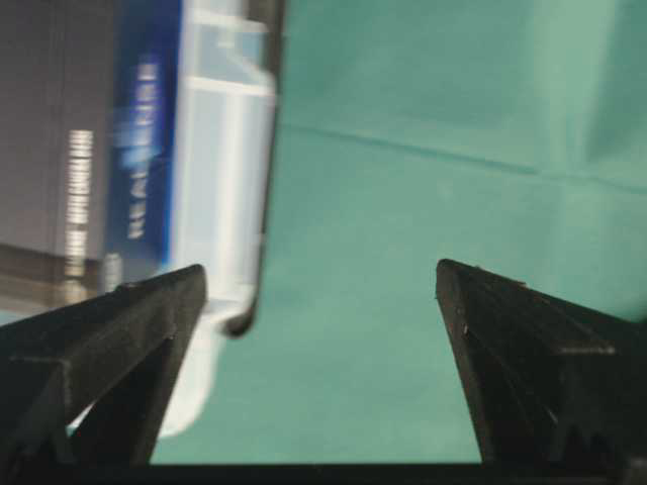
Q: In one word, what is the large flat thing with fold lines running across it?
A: cloth
Q: Which is closer to where the photo was taken from, pixel (299, 205) or pixel (227, 302)?
A: pixel (227, 302)
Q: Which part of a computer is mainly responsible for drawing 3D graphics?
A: the GPU
Q: distance camera the point at (62, 151)
Use centimeters. Write numbers in words.
A: twenty-six centimetres
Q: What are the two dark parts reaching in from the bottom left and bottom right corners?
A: gripper fingers
Q: So how far away from us is pixel (455, 214) in this picture, in centimeters? Write numbers in words.
A: thirty-eight centimetres
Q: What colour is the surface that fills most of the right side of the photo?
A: green
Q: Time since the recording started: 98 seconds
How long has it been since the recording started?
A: 98 seconds
